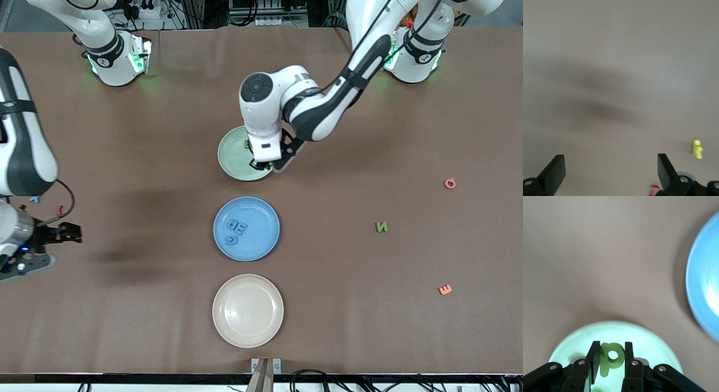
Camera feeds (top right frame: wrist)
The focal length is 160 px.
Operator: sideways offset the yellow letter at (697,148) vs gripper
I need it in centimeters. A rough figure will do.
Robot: Right by 17 cm.
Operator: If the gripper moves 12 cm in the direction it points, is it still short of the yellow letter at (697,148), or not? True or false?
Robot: True.
